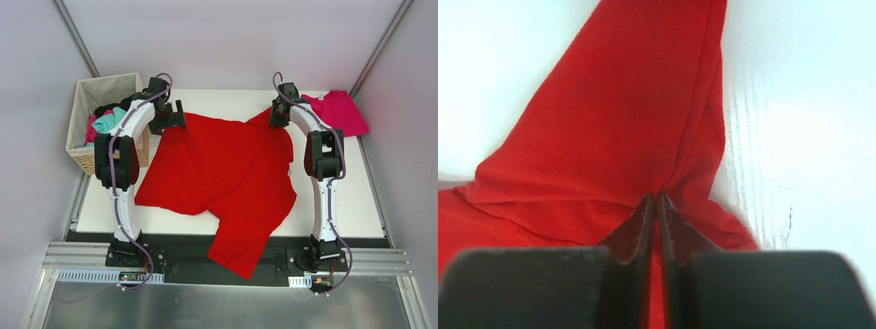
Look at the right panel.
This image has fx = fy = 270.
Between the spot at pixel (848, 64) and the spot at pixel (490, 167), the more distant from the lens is the spot at pixel (490, 167).
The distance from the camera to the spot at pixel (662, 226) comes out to 4.0 in.
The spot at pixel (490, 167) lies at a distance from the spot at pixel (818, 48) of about 7.4 in.
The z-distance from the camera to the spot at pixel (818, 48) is 4.9 in.
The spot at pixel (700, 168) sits 5.5 in from the camera.
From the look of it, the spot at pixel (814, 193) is 5.7 in from the camera.
